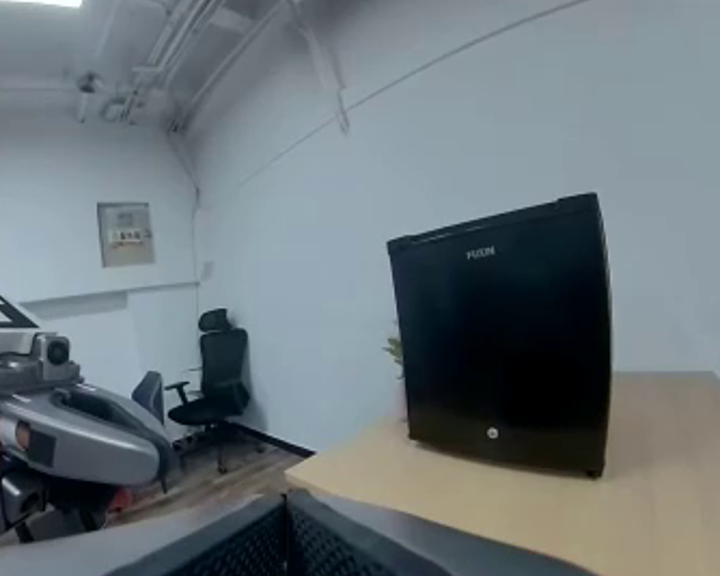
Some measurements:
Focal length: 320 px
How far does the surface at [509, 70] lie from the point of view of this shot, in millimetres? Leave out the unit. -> 1209
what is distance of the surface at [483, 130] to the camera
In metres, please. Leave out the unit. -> 1.307
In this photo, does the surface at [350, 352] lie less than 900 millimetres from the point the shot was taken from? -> no
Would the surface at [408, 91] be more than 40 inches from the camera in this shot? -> yes
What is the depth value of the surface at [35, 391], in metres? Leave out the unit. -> 0.134
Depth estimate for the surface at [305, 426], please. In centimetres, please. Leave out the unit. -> 204.8
